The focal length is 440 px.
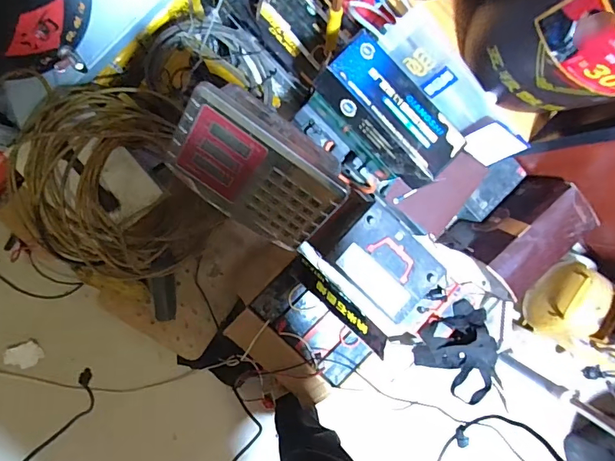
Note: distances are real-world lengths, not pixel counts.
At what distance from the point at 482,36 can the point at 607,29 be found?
32.5cm

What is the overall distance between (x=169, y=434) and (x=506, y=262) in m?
1.03

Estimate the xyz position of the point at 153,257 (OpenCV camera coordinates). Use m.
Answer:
(-0.363, 0.063, 1.022)

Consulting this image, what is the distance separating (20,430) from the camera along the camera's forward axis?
45.94 inches

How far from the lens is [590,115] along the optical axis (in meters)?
0.95

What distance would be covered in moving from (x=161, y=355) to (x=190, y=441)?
0.27m

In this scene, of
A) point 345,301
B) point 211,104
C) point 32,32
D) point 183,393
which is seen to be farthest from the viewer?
point 183,393

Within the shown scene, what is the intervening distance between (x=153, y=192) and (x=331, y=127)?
0.44 metres

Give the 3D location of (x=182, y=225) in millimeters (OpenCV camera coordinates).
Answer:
(-300, -12, 1045)

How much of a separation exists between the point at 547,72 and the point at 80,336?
1.25m

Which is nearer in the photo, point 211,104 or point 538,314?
point 211,104

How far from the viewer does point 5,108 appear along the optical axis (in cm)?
86.5

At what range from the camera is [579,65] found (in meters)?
0.70

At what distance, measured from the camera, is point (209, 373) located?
4.086ft

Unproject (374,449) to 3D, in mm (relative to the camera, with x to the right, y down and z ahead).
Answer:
(170, 562, 1138)

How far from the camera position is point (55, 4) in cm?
70.8

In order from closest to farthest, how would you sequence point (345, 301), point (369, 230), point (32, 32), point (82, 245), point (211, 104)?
point (211, 104) → point (32, 32) → point (82, 245) → point (369, 230) → point (345, 301)

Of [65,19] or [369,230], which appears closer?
[65,19]

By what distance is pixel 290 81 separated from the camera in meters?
1.16

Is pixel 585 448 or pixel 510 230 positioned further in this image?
pixel 585 448

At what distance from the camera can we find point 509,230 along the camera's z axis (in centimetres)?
112.4

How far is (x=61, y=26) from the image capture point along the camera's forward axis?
0.76m

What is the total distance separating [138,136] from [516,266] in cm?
92.1
